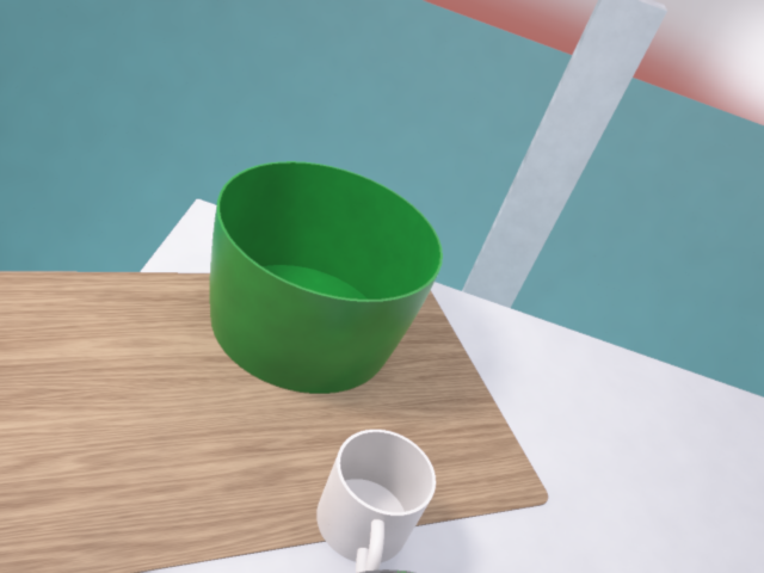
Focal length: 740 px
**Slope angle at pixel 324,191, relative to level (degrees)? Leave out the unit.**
87

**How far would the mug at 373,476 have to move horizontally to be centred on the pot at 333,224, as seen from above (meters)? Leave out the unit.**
0.23

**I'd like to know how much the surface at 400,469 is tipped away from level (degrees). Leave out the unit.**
90

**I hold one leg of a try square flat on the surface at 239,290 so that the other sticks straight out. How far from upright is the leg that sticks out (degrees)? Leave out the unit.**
86

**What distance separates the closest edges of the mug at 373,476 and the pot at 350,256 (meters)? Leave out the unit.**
0.09

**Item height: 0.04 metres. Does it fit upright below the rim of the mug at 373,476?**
yes

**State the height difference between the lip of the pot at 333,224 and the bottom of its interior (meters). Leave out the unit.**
0.12

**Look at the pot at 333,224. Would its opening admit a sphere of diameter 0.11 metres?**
yes

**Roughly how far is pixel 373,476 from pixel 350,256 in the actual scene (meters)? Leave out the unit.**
0.27

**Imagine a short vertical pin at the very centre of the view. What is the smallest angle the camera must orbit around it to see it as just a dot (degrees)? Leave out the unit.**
54

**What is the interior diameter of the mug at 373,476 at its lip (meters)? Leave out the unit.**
0.07

